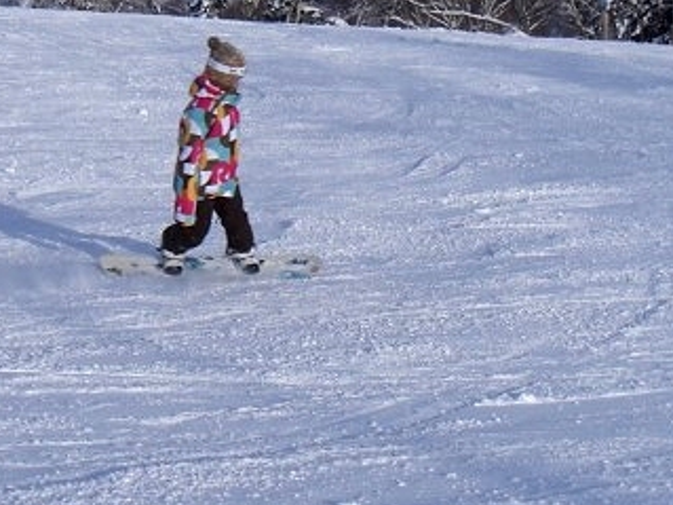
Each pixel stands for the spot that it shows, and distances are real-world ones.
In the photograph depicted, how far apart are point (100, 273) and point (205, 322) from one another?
103 centimetres

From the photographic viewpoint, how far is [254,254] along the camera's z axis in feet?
22.2

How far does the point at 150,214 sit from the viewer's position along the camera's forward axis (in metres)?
8.17

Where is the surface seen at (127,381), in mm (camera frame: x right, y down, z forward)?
(-825, 509, 5128)

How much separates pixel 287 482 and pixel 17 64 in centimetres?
882

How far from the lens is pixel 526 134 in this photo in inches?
401

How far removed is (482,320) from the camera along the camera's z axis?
6.02 metres

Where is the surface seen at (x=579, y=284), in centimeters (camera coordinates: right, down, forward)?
(120, 15, 659)

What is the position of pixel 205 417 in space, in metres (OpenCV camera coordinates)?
(-0.47, 0.59, 4.70)

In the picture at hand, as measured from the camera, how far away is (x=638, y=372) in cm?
523

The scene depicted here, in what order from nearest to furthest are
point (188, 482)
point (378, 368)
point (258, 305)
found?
point (188, 482)
point (378, 368)
point (258, 305)

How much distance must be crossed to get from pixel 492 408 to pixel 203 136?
235cm

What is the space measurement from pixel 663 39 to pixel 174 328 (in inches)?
929

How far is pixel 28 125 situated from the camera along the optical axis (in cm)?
1022

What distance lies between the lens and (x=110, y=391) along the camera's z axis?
16.4 feet

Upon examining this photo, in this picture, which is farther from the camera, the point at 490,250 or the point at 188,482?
the point at 490,250

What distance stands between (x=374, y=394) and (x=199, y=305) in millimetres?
1553

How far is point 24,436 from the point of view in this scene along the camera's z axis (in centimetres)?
445

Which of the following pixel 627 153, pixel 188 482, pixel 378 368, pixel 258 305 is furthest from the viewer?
pixel 627 153

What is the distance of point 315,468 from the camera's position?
4208mm

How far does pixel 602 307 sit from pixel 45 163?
458cm

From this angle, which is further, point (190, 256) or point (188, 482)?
point (190, 256)

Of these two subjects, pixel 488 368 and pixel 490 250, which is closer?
pixel 488 368
